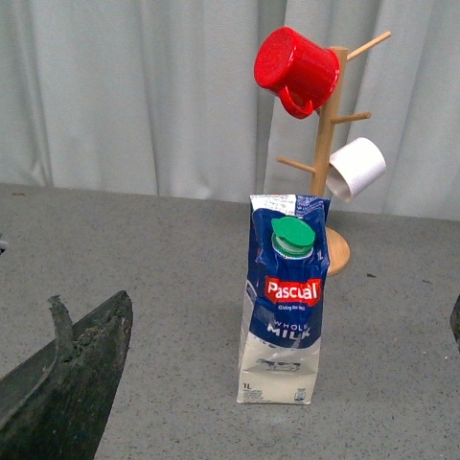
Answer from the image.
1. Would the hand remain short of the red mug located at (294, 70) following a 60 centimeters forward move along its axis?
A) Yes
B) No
B
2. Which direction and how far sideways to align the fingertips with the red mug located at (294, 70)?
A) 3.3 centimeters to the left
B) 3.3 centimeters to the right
B
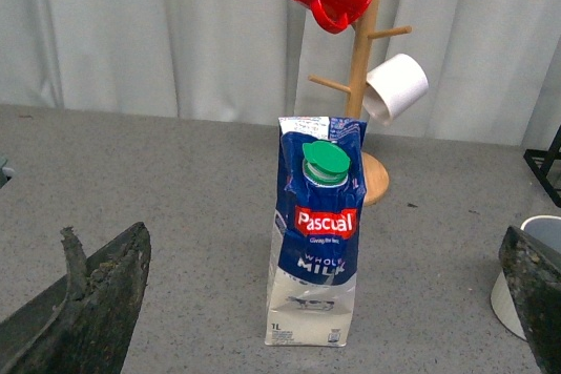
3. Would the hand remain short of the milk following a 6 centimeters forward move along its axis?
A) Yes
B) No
A
